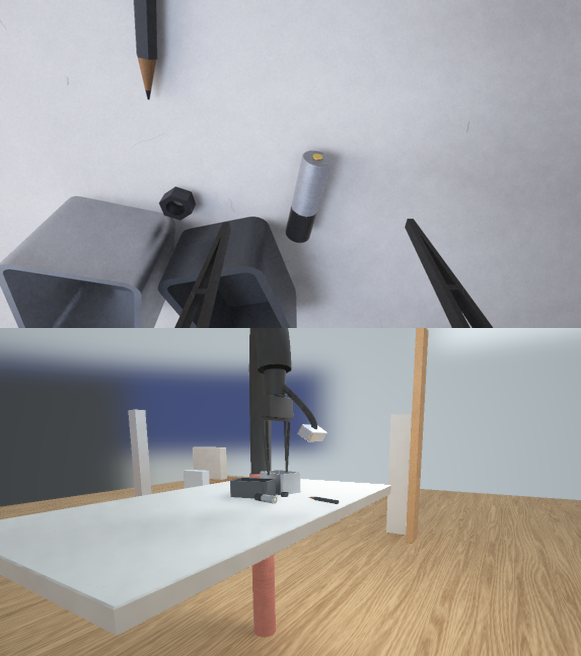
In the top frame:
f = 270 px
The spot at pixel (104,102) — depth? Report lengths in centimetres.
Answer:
15.5 centimetres.
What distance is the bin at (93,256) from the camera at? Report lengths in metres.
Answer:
0.159 metres.
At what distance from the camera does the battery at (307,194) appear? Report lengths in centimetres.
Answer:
16.8 centimetres.
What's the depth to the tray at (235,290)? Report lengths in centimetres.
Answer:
24.5 centimetres.
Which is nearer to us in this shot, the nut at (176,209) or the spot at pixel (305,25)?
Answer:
The spot at pixel (305,25).
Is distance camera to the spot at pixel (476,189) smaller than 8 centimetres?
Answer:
No.
